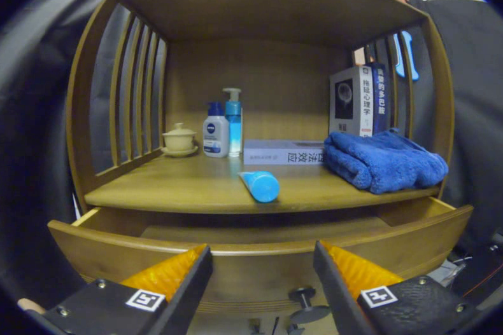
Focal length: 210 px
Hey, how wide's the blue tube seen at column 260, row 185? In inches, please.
approximately 1.4 inches
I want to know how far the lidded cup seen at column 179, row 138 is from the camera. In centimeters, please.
approximately 43.4 centimeters
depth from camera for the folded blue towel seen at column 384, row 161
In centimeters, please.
approximately 23.7 centimeters
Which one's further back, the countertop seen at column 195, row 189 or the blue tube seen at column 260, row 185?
the countertop
